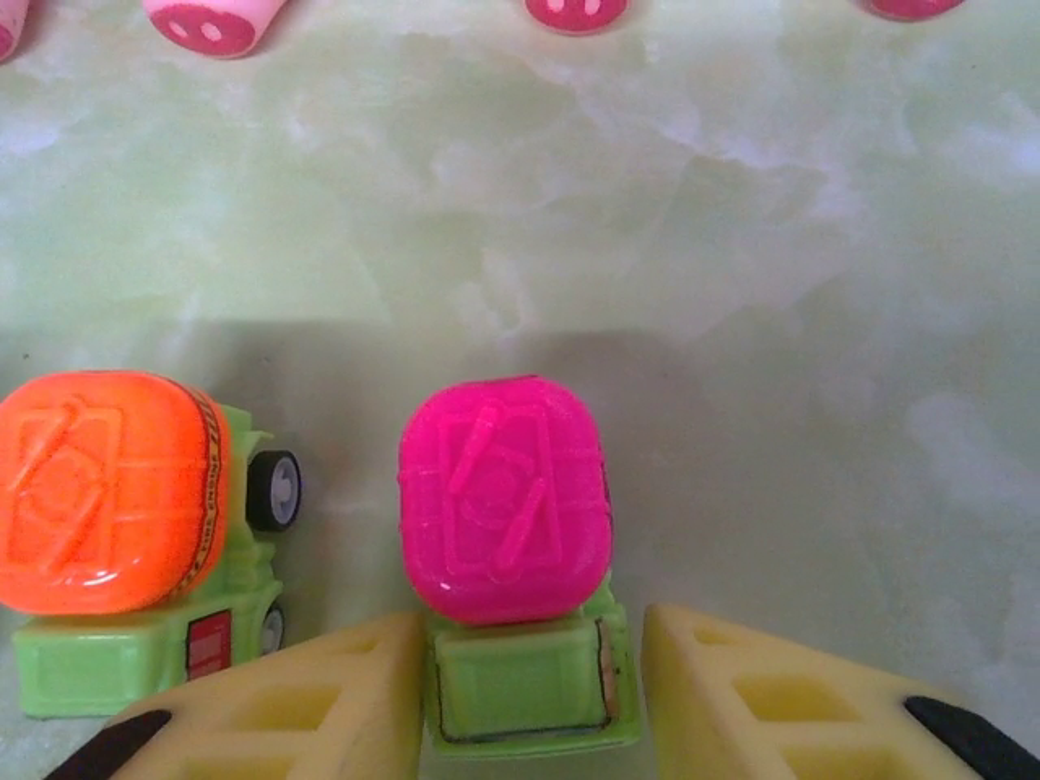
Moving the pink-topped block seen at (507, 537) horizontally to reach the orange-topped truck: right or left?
left
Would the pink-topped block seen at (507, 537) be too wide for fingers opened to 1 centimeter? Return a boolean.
true
